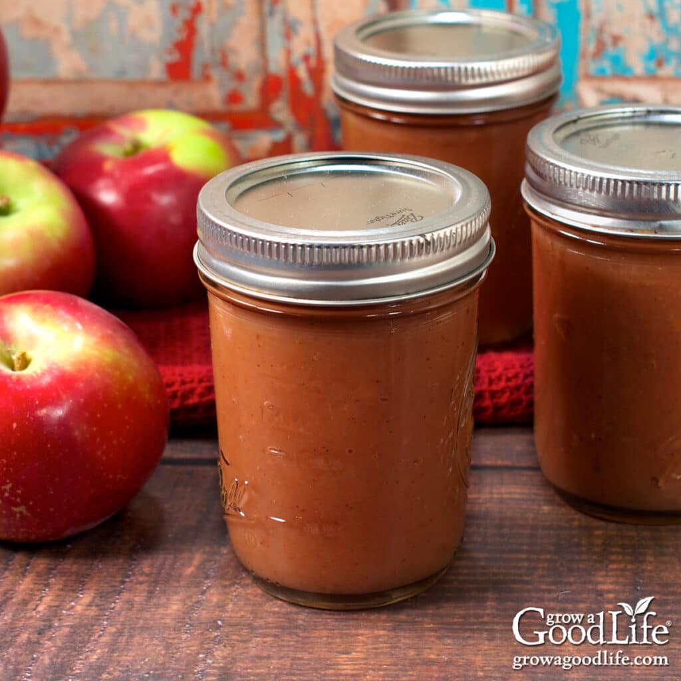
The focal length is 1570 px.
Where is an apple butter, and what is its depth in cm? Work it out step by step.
Pixel: (344, 367)
Edge pixels: (341, 152), (344, 608)
Size in pixels = sqrt((344 - 341)**2 + (608 - 152)**2) = 456 px
True size ~ 11.2 cm
Distance from the camera = focal length * true size / size in pixels = 1570 * 11.2 / 456 = 38.6 cm
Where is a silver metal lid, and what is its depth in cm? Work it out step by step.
Pixel: (343, 227)
Edge pixels: (198, 229), (488, 225)
Size in pixels = sqrt((488 - 198)**2 + (229 - 225)**2) = 290 px
True size ~ 6.9 cm
Distance from the camera = focal length * true size / size in pixels = 1570 * 6.9 / 290 = 37.4 cm
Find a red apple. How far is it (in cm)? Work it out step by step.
Pixel: (145, 201)
Edge pixels: (139, 306), (150, 110)
Size in pixels = sqrt((150 - 139)**2 + (306 - 110)**2) = 196 px
True size ~ 6.5 cm
Distance from the camera = focal length * true size / size in pixels = 1570 * 6.5 / 196 = 52.1 cm
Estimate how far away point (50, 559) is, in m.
0.42
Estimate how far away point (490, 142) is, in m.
0.47
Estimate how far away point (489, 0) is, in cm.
56.0
